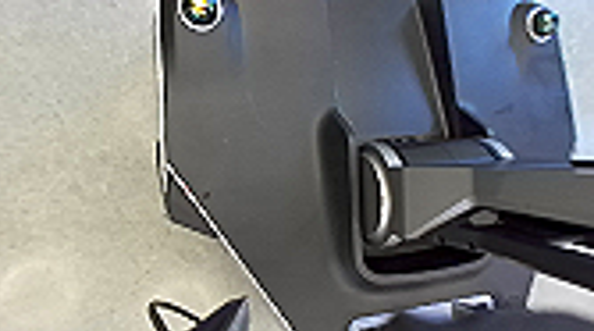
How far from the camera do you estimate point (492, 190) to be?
258mm

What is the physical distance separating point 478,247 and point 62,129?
2.382ft

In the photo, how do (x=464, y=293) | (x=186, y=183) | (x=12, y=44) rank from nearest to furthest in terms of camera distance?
(x=186, y=183) → (x=464, y=293) → (x=12, y=44)

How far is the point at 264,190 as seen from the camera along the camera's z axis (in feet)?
1.305

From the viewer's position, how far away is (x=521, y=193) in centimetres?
23.6

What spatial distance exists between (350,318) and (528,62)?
48.9cm

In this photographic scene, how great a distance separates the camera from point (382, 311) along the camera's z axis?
1.371 feet

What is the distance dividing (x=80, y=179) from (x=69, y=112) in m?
0.135

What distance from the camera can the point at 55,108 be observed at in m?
0.628

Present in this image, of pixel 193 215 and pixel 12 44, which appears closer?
pixel 193 215

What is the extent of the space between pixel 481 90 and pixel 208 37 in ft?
1.343

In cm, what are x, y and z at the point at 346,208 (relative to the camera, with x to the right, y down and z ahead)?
(6.1, 5.2, 39.6)

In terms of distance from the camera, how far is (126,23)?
25.60 inches

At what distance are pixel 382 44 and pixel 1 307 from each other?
85.0 cm

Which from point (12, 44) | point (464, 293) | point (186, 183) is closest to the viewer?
point (186, 183)

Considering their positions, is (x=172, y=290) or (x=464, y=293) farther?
(x=172, y=290)

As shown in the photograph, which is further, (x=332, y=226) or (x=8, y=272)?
(x=8, y=272)

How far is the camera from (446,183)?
0.976ft

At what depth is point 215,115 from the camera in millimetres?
401

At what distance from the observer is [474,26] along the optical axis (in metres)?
0.509

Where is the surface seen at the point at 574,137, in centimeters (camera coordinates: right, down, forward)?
(45.6, -4.7, 53.3)

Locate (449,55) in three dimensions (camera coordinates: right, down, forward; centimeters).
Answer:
(23.3, -16.8, 49.3)

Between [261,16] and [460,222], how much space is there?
344 mm
